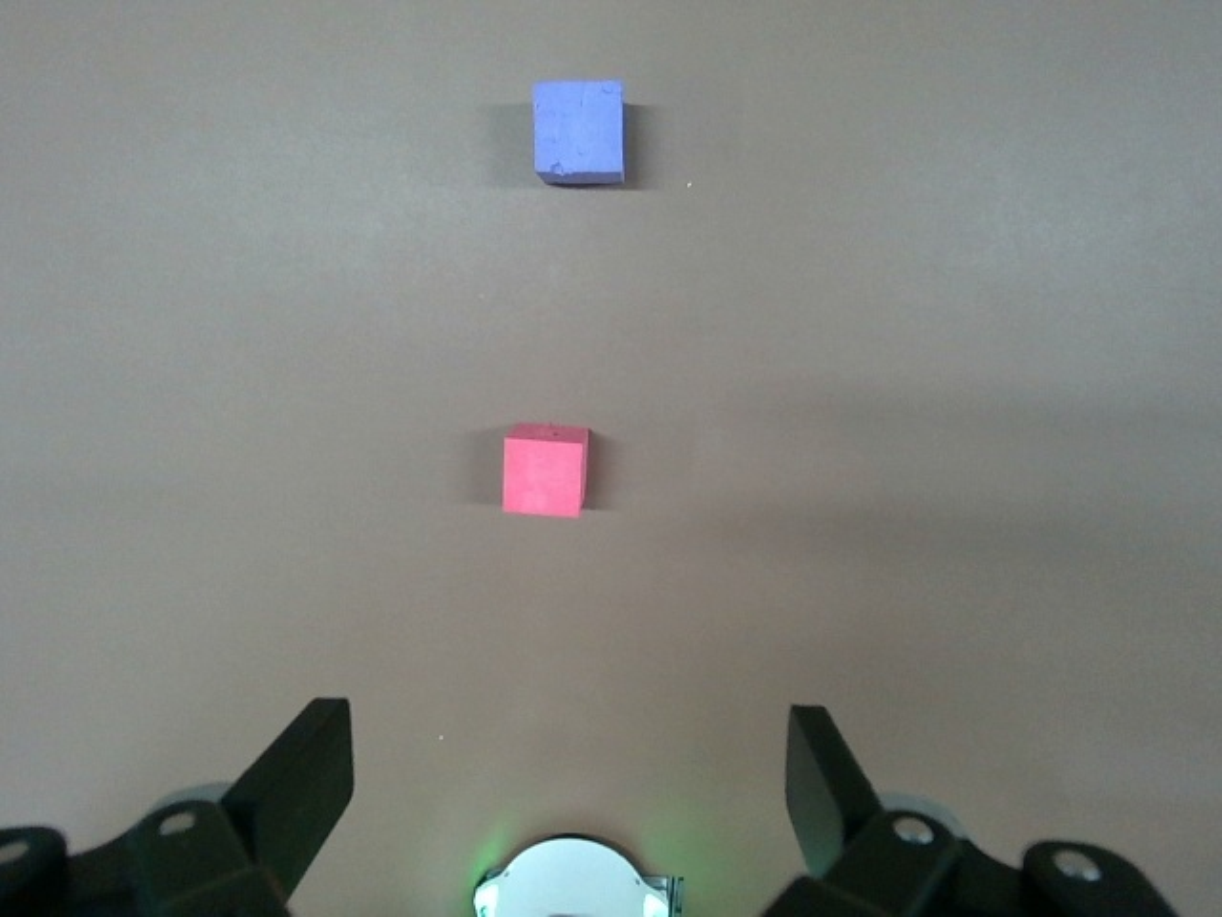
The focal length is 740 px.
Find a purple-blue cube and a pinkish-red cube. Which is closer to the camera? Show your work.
Purple-blue cube: at (577, 132), depth ≈ 50.6 cm
Pinkish-red cube: at (545, 470), depth ≈ 56.5 cm
Comparison: 50.6 < 56.5
Answer: purple-blue cube
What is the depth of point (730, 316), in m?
0.592
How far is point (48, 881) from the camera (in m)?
0.095
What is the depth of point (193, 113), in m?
0.565
